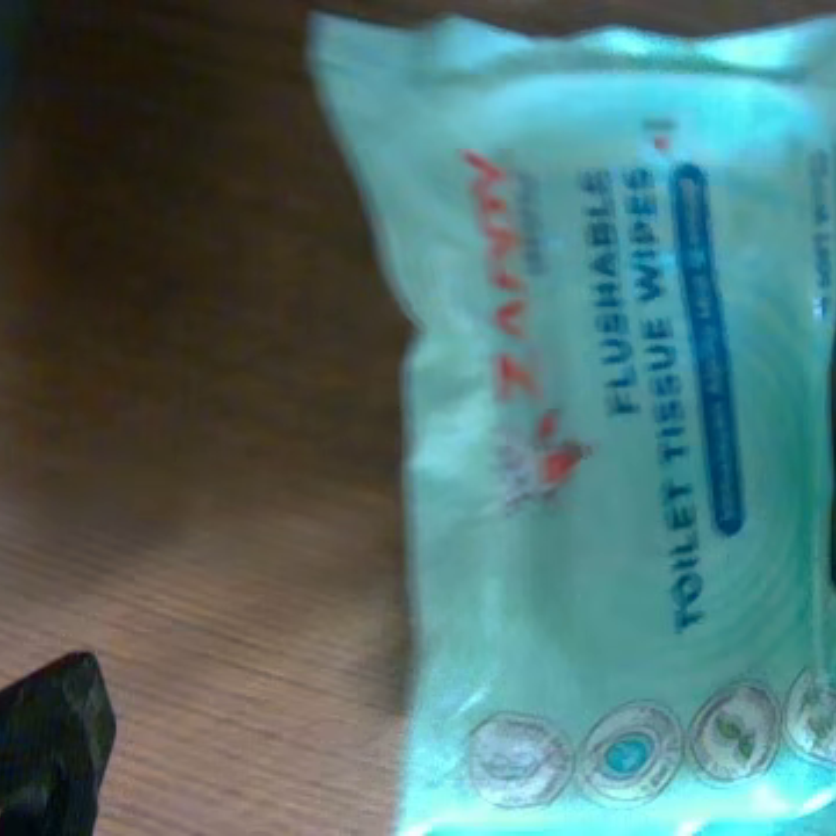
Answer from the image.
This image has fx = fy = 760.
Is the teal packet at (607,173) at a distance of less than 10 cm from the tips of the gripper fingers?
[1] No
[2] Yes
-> [2]
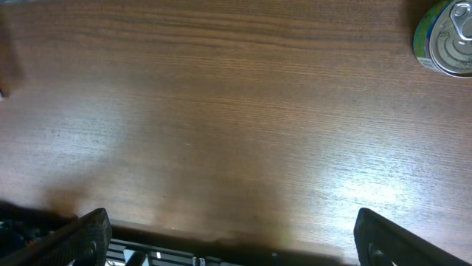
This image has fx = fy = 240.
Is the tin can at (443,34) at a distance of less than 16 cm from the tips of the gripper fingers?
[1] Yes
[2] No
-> [2]
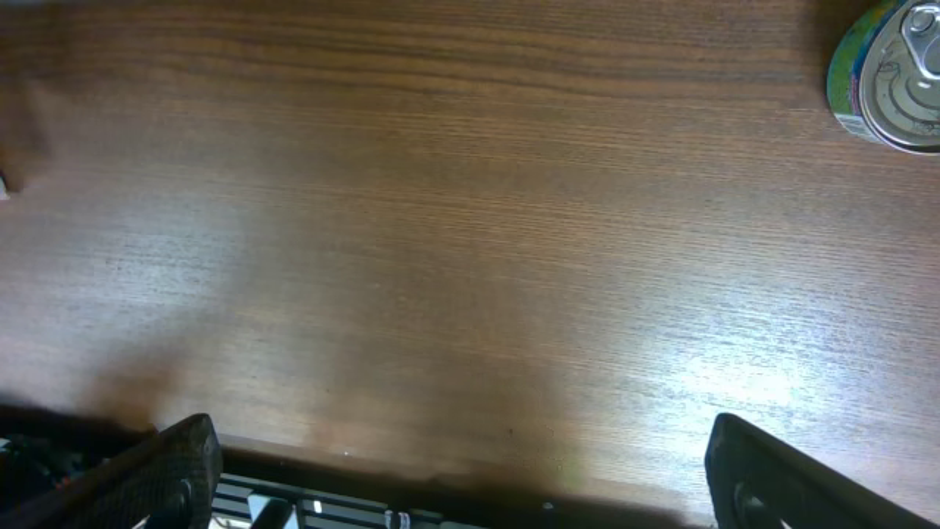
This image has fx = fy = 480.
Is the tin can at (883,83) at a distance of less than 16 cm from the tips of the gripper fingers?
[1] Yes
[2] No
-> [2]
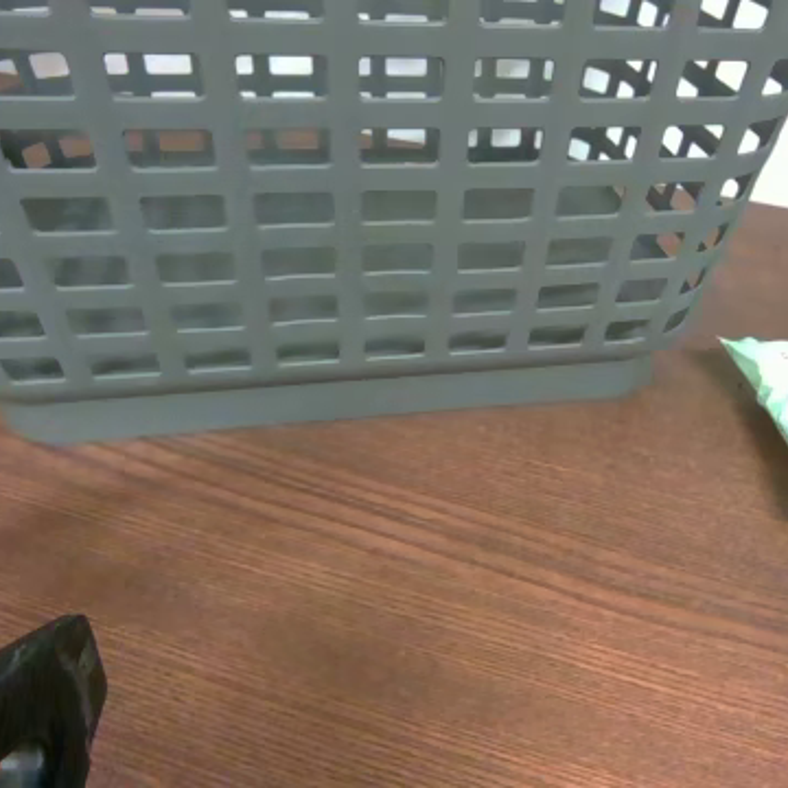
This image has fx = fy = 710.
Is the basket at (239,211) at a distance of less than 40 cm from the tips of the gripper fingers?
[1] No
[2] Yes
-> [2]
